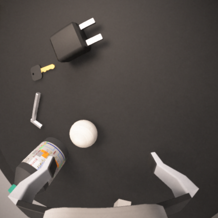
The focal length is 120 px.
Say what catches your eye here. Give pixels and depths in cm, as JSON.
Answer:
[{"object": "ball", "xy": [83, 133], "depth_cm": 14.1}, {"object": "hex key", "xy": [36, 111], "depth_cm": 18.0}, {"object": "bottle", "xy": [38, 160], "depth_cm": 14.6}, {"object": "plug", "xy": [73, 41], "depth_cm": 11.1}]

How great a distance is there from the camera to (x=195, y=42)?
106 mm

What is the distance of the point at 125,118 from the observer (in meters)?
0.16

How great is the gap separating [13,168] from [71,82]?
1.461 feet

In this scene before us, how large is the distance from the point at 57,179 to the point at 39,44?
0.31m

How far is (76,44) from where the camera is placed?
11.1 cm

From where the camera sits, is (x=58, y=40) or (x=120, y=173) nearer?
(x=58, y=40)

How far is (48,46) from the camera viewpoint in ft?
0.47

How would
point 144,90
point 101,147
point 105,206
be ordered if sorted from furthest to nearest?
1. point 105,206
2. point 101,147
3. point 144,90

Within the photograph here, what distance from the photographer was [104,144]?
0.18 metres

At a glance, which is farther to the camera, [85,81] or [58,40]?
[85,81]

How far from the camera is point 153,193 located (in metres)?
0.21

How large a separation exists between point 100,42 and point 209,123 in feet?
0.62

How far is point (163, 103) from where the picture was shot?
0.467ft

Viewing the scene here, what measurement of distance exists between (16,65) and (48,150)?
0.16 metres

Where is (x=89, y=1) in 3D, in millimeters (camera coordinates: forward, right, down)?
(111, -23, -137)

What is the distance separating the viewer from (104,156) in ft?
0.63

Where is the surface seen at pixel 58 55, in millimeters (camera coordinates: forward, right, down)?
(119, -56, -61)
